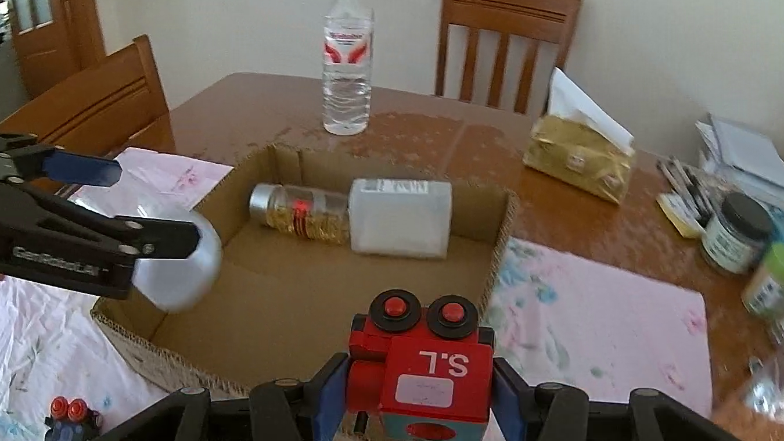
Prompt: Could you tell me the width of the white container at (404,219)?
(A) 8cm (B) 4cm (C) 6cm
Response: A

Prompt: Please give distance of the cardboard box at (278,311) from the white bottle at (349,22).
(A) 35cm (B) 21cm
Response: A

Prompt: Given the white bottle at (349,22) and the white container at (404,219), return the one closer to the camera.
(A) the white bottle (B) the white container
Response: B

